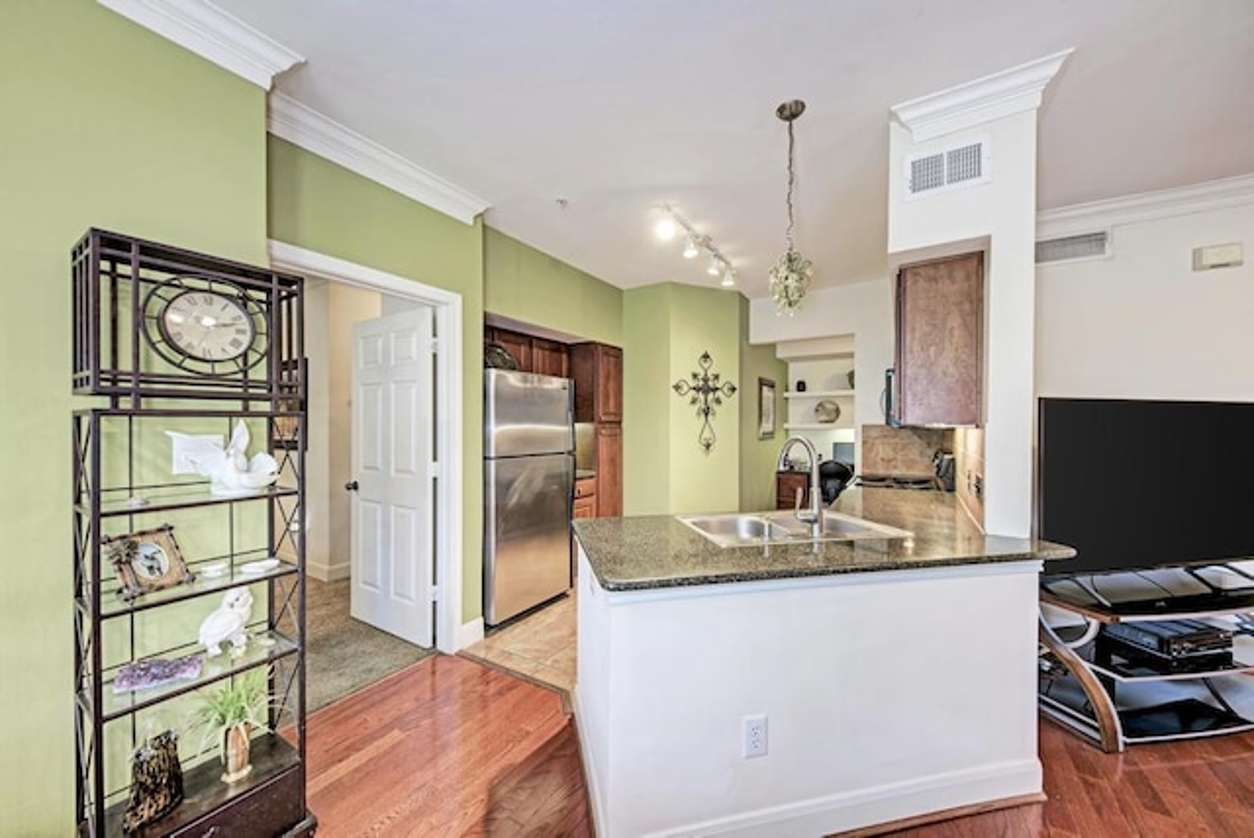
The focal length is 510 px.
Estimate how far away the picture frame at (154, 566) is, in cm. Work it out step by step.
Edge pixels: (113, 571), (182, 552)
Actual size ≈ 19.9 cm
Apparent size = √((182 − 113)² + (571 − 552)²) = 72 px
Distance from the camera = focal length × actual size ÷ apparent size = 510 × 19.9 ÷ 72 = 141.0 cm
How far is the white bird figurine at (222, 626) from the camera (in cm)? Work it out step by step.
Edge pixels: (234, 588), (234, 656)
Actual size ≈ 21.0 cm
Apparent size = 656 − 588 = 68 px
Distance from the camera = focal length × actual size ÷ apparent size = 510 × 21.0 ÷ 68 = 157.5 cm
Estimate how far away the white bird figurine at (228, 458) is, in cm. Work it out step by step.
Edge pixels: (172, 463), (278, 463)
Actual size ≈ 32.6 cm
Apparent size = 278 − 172 = 106 px
Distance from the camera = focal length × actual size ÷ apparent size = 510 × 32.6 ÷ 106 = 156.8 cm
